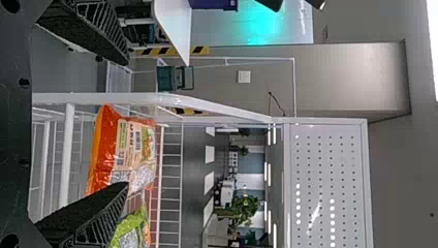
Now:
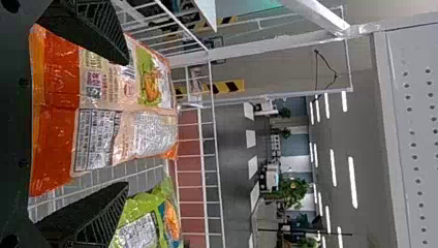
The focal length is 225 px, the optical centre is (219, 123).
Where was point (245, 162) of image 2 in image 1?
[202, 178]
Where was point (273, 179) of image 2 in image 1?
[227, 195]
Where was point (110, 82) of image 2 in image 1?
[128, 155]
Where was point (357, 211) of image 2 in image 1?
hidden
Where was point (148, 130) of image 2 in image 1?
[141, 176]
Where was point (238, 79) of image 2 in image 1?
hidden
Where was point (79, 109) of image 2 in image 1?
[112, 170]
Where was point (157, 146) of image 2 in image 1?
[144, 184]
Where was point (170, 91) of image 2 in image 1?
[155, 147]
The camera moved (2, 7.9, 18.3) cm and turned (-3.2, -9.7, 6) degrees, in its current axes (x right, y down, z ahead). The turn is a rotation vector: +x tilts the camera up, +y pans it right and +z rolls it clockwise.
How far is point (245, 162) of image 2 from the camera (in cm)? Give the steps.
In image 1: (202, 178)
Lens distortion: small
Corrected for the turn = (202, 178) rotated by (3.2, 9.7, -6) degrees = (245, 164)
Disparity in y = 164 - 162 = 2 px, too small to triangulate
Estimated depth ≈ 677.7 cm
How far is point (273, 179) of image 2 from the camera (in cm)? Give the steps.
In image 1: (227, 195)
Lens distortion: small
Corrected for the turn = (227, 195) rotated by (3.2, 9.7, -6) degrees = (272, 180)
Disparity in x = 272 - 273 = -1 px, too small to triangulate
Estimated depth ≈ 834.6 cm
